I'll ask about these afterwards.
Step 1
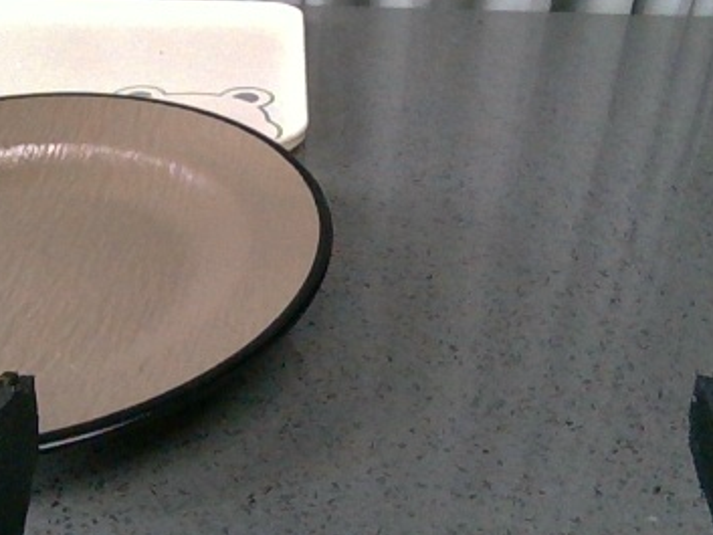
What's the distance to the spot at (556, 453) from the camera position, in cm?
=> approximately 27.1 centimetres
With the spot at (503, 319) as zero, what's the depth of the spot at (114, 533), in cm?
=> approximately -10.2 centimetres
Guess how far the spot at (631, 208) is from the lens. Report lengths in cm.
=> approximately 41.6 centimetres
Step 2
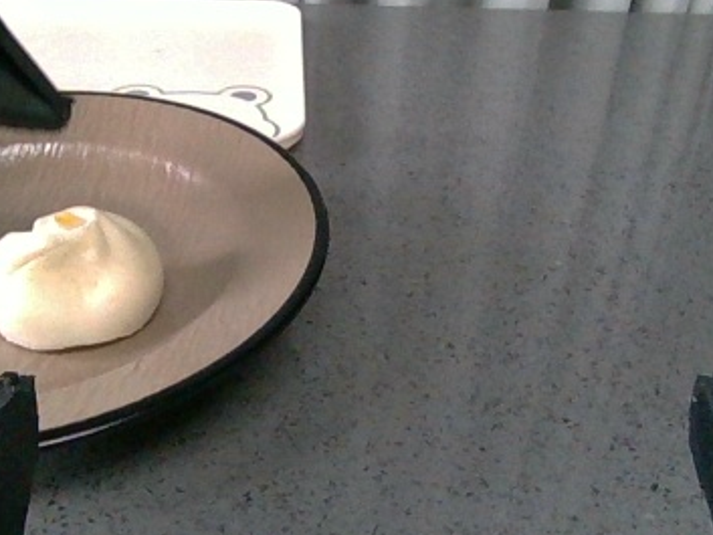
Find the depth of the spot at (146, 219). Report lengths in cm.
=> approximately 33.0 centimetres
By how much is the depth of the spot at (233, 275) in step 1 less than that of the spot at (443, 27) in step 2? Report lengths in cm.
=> 37.6 centimetres
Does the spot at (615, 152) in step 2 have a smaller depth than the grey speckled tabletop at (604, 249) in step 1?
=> no
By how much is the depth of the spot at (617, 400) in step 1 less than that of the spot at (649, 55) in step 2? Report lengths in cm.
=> 33.0 centimetres
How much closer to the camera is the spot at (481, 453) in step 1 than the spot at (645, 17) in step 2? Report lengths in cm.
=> 44.0 centimetres
